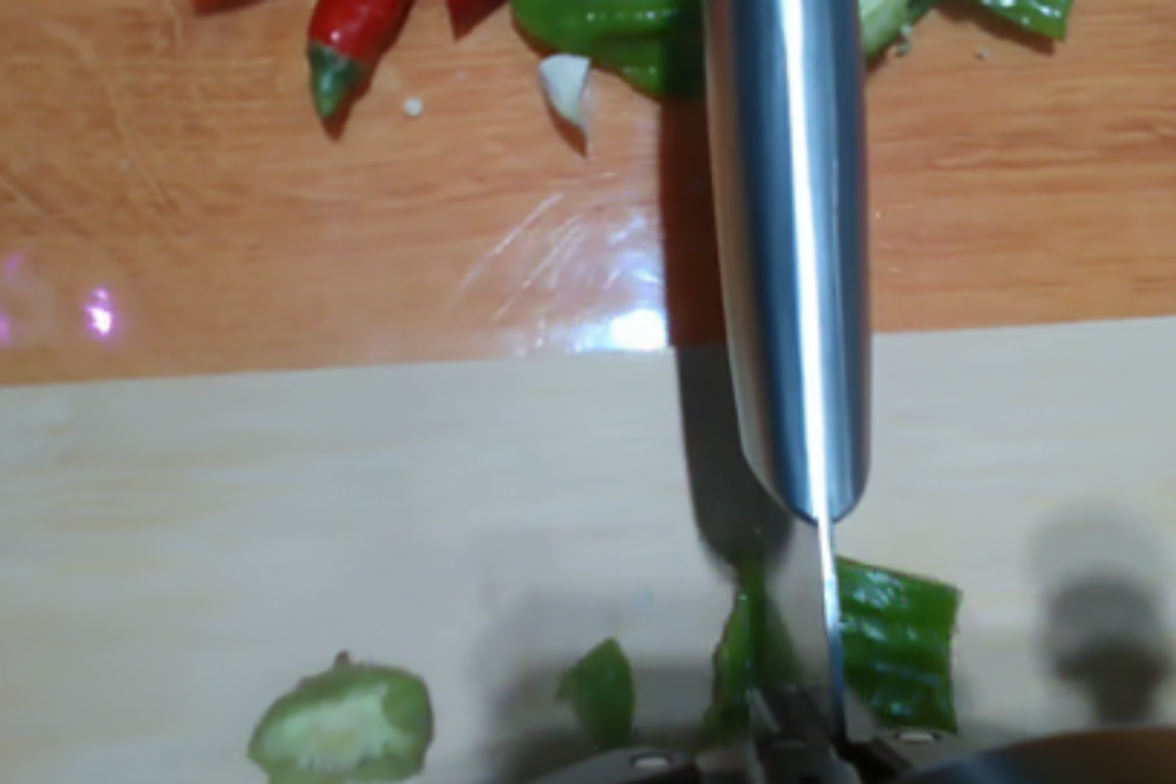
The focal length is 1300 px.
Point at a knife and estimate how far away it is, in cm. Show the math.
Pixel: (785, 108)
Endpoints: (726, 320), (867, 315)
Size in the image = sqrt((867 - 726)^2 + (320 - 315)^2) = 141 px
Actual size ≈ 2.1 cm
Depth = focal length * actual size / size in the image = 1300 * 2.1 / 141 = 19.4 cm
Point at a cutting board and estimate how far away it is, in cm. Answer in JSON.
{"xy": [433, 517], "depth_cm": 27.6}
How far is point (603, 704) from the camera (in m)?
0.272
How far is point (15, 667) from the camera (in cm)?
27.4
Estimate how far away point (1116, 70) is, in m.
0.301
